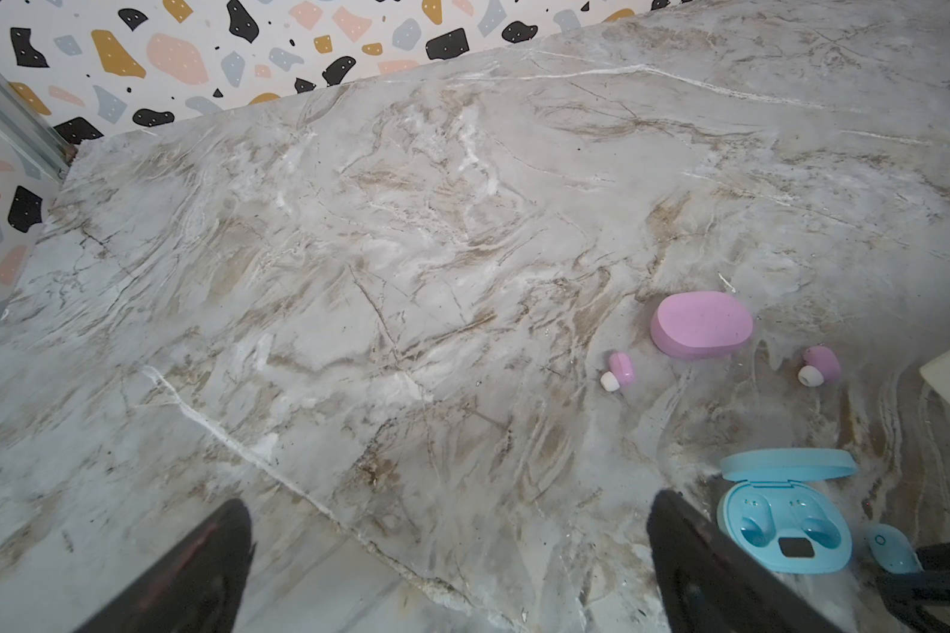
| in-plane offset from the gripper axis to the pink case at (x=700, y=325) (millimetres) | right by 169, down by 49 |
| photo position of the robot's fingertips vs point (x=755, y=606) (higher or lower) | higher |
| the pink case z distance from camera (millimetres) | 266 |
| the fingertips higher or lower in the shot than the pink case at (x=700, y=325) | lower |
